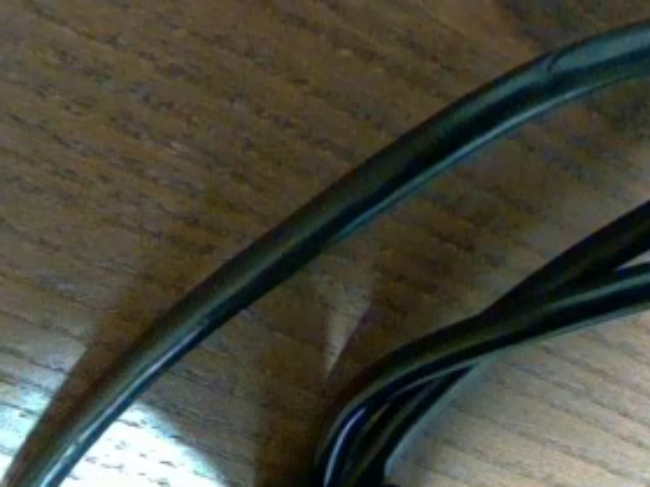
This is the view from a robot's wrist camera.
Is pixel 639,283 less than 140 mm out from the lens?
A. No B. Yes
B
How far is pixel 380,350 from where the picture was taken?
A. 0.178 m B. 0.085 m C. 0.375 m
B
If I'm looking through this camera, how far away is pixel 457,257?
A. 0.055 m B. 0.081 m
B
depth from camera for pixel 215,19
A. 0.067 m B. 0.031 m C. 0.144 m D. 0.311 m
A
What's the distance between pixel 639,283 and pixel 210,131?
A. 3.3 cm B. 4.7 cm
B
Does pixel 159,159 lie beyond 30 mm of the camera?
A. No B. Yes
B
